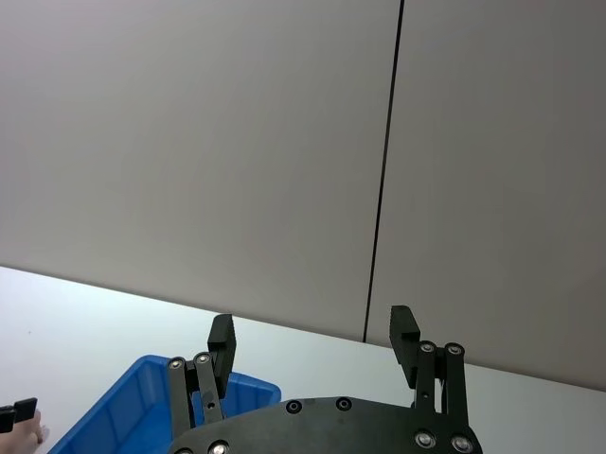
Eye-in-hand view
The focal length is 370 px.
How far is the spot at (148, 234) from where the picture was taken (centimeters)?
Estimated at 61.9cm.

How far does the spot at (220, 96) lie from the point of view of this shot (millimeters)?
499mm.

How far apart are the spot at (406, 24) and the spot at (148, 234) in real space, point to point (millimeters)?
approx 488mm

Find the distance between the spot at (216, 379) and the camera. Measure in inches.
It's about 5.3in away.

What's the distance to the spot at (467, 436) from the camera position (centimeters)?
I'd estimate 9.5cm.

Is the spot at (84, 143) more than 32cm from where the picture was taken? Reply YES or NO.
YES.

